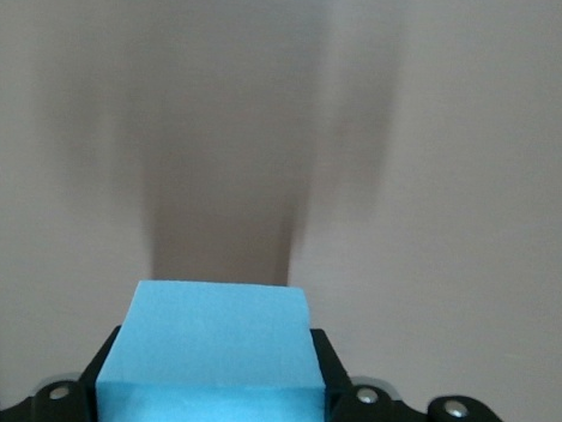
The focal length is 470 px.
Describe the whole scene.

A light blue, block-shaped object sits at the bottom of the view with black gripper parts on either side. Behind it is a plain, pale grey surface with a soft, dark shadow across it. Nothing else stands out.

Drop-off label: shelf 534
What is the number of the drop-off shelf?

Shelf 534

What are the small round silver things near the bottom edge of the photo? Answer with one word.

Screws

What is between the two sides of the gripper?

A light blue block is between the two sides of the gripper.

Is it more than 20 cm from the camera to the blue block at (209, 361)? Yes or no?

No.

